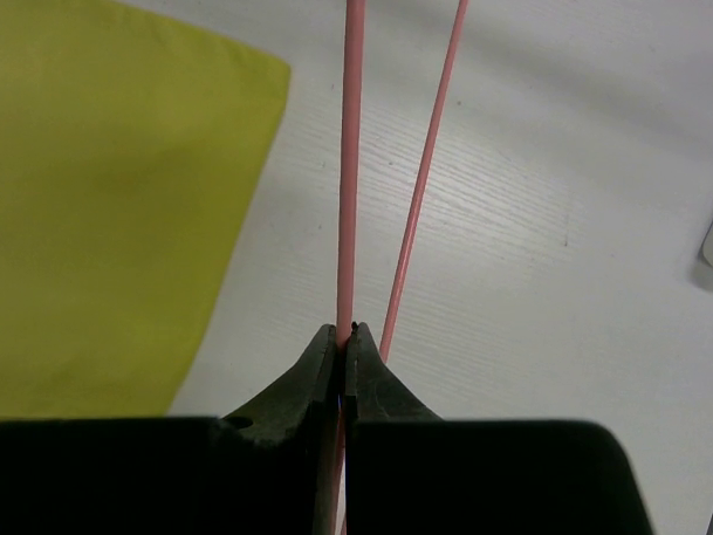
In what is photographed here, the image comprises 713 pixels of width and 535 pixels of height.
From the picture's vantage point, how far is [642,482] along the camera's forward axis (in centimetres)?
33.4

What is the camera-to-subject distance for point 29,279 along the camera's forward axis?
0.899 feet

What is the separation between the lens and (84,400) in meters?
0.272

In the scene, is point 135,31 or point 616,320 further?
point 616,320

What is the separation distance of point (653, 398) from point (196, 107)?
378mm

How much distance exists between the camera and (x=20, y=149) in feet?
0.903

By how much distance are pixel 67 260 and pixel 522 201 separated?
29.7 centimetres

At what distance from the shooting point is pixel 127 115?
0.281 meters

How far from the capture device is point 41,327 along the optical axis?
0.274 m

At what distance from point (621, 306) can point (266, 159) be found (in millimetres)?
272

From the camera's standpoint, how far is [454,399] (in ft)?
1.037

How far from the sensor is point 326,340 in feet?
0.406

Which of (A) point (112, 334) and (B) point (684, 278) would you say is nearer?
(A) point (112, 334)

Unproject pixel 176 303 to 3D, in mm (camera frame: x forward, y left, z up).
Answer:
(284, 111, -22)

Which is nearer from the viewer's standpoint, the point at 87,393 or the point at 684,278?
the point at 87,393

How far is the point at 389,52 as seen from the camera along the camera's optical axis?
0.314 m

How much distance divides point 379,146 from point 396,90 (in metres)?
0.040

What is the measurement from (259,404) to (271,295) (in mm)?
222

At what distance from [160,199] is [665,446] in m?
0.395

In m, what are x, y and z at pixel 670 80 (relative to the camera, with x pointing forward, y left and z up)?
(0.340, -0.235, 0.140)

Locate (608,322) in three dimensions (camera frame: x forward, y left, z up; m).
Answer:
(0.331, -0.183, -0.040)
